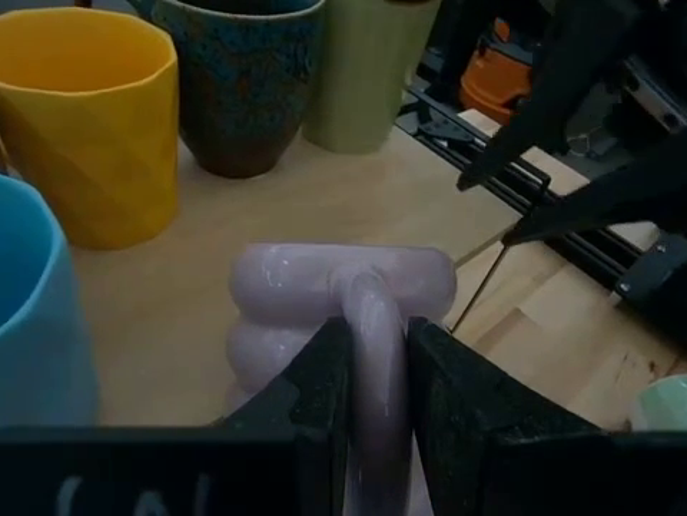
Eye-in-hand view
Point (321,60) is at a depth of 12.3 inches.
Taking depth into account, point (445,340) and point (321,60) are 10.6 inches apart.
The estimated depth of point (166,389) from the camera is 8.2 inches.
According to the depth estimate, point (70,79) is 9.4 inches from the camera.
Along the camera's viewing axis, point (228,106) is 10.4 inches out.
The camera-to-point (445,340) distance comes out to 3.6 inches.
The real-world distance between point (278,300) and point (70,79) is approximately 7.7 inches.
